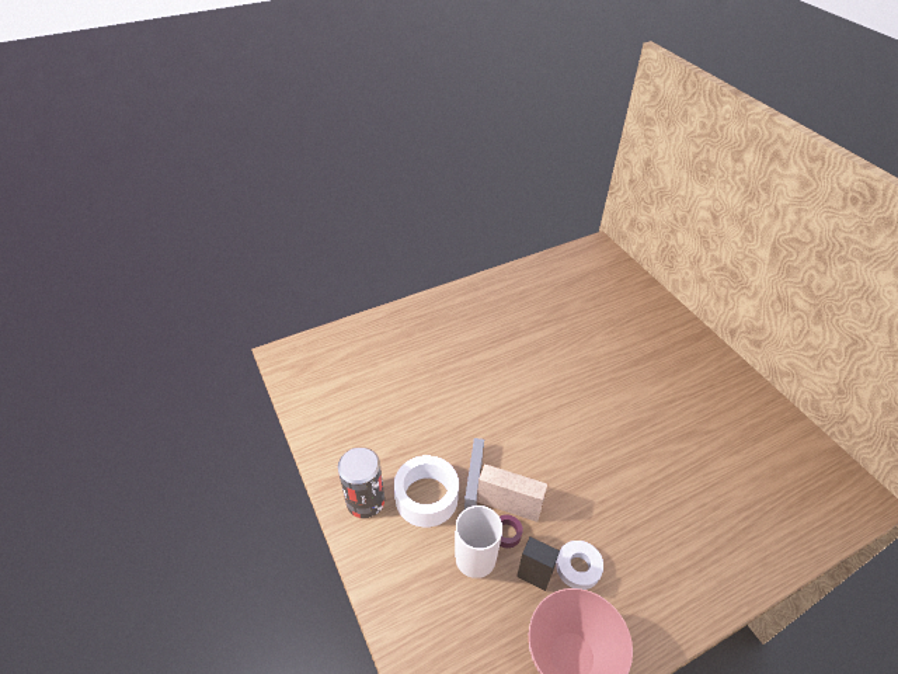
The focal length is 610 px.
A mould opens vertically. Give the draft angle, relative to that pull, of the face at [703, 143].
0 deg
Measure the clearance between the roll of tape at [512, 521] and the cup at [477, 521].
0.9 cm
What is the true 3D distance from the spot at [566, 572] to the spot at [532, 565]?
7.6 cm
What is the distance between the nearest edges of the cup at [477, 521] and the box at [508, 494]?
5.9 cm
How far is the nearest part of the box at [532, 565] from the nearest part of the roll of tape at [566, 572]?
0.9 cm
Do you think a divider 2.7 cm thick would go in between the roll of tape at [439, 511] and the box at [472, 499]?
No
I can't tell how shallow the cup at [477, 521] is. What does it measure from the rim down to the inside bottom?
10.7 cm
